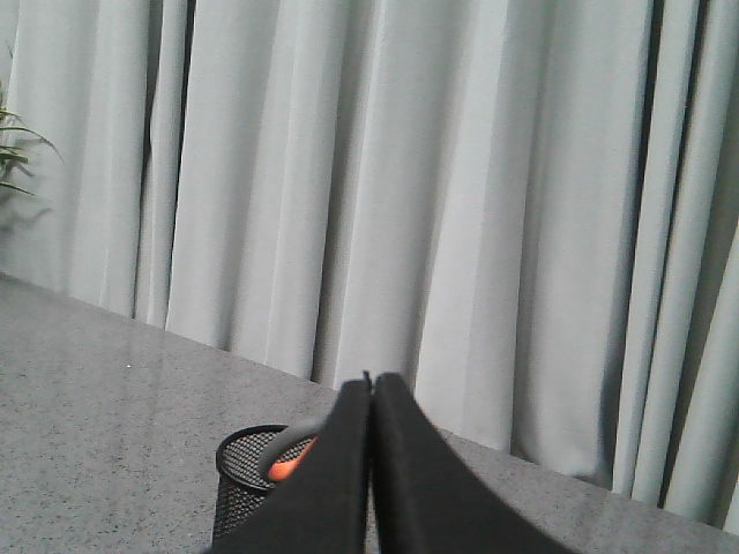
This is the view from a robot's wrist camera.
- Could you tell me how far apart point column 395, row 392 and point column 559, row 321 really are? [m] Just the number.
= 0.625
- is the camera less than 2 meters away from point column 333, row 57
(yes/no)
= Yes.
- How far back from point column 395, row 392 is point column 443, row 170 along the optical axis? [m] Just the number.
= 0.613
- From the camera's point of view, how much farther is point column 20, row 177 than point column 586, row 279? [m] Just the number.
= 0.376
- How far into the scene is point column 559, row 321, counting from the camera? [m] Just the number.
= 0.685
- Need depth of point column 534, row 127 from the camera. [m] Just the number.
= 0.666
